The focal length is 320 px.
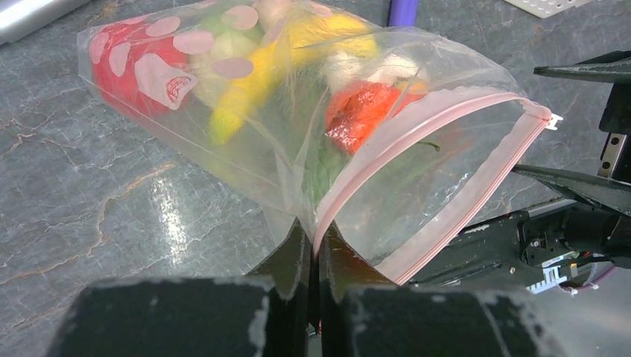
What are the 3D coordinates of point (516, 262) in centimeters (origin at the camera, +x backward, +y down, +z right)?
(-47.7, 12.5, 29.3)

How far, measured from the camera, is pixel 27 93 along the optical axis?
0.305 metres

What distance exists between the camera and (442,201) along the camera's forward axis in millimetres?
169

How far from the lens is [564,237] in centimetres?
48.8

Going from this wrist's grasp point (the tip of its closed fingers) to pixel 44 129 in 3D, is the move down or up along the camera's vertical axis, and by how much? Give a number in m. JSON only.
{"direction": "up", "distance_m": 0.067}

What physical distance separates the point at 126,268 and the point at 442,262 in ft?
1.263

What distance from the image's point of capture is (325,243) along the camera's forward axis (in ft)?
0.341

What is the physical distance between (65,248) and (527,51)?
2.129 ft

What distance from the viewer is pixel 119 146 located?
1.074 feet

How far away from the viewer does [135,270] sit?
1.090 feet

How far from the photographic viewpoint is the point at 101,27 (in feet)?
1.034

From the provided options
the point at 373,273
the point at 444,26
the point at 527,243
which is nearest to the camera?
the point at 373,273

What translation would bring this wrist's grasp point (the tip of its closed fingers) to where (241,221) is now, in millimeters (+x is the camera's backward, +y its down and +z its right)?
(-214, 29, -87)

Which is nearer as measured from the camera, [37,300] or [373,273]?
[373,273]

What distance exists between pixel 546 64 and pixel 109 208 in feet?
2.064

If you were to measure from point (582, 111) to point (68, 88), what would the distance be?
2.328ft

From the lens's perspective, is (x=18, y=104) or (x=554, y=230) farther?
(x=554, y=230)

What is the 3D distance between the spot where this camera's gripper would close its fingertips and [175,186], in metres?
0.247

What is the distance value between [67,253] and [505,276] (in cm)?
55.0

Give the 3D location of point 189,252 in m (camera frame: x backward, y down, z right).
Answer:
(-0.347, 0.079, -0.142)

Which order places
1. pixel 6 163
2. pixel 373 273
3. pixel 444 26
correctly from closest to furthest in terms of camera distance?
pixel 373 273 < pixel 6 163 < pixel 444 26

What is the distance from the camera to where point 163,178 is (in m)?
0.340

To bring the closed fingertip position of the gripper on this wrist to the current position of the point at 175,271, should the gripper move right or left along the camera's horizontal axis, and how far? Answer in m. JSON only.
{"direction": "left", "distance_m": 0.153}

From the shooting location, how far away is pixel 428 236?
16.5cm

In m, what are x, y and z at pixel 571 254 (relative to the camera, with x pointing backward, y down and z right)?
(-0.505, 0.120, 0.398)

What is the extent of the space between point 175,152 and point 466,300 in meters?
0.358
